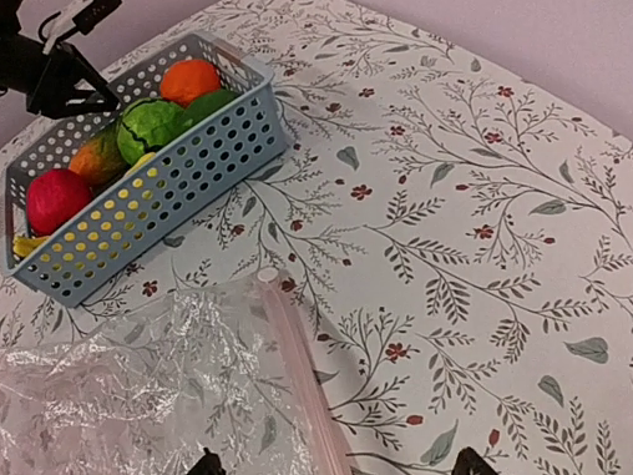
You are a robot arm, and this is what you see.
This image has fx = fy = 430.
1. Sideways bump of the green ball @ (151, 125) with the gripper: leading edge is left or right, camera view?
left
2. Suppose the green ball gets flicked horizontally so it crosses the whole picture before leaving. Does it go right or left?
right
